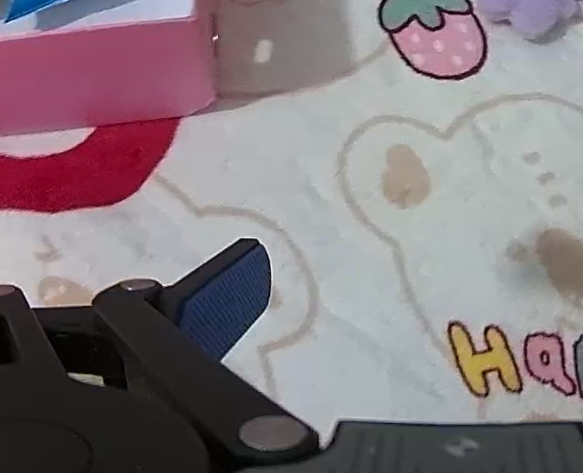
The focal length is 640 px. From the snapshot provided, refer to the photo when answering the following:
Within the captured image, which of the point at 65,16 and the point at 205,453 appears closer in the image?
the point at 205,453

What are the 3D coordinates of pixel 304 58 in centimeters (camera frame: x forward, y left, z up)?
(37.7, -0.6, 10.6)

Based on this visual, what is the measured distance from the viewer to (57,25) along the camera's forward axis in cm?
38.1

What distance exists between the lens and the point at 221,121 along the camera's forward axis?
1.205ft

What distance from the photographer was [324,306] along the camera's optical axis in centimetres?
33.8

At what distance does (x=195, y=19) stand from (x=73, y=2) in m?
0.16

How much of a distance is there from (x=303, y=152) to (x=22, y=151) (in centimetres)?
16.9

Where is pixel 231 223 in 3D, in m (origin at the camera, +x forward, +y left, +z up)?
(0.350, 0.033, 0.006)

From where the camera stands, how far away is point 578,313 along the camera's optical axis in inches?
13.07

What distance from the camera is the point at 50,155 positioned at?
361 mm

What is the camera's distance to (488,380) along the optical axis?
0.33 metres

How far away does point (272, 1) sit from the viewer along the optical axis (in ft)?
1.26

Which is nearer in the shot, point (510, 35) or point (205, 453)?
point (205, 453)

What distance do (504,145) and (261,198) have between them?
0.14 m

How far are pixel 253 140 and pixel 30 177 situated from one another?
0.14 m

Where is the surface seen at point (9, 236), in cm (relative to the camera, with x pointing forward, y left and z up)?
(34.4, 16.2, -0.7)

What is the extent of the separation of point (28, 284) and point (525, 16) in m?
0.33

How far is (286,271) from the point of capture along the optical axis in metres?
0.34

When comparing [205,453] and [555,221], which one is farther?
[555,221]

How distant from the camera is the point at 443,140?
0.36 meters

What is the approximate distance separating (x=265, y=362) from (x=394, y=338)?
2.68 inches
